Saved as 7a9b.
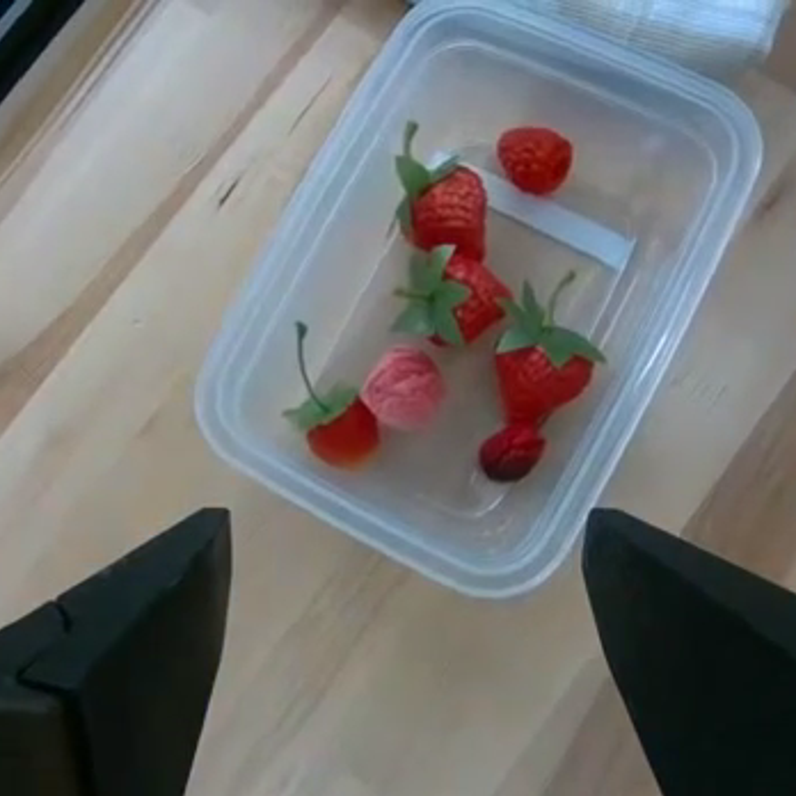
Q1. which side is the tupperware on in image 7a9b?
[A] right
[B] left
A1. A

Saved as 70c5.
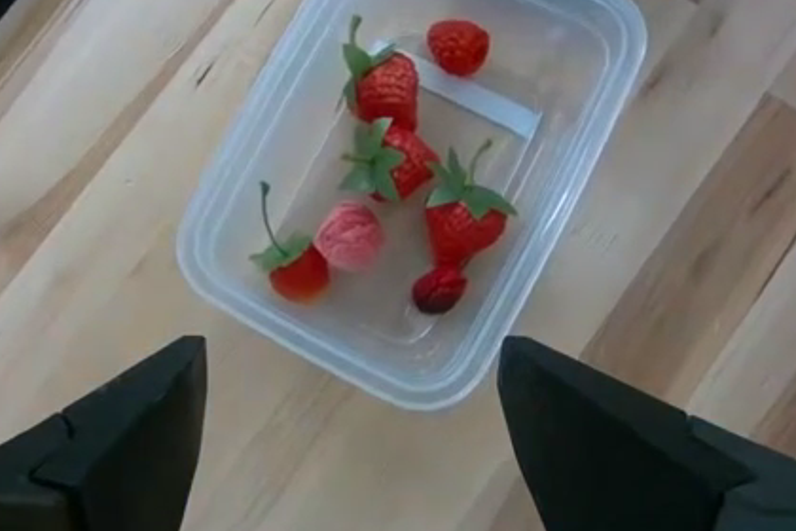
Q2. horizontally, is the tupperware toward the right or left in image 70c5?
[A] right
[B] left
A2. A

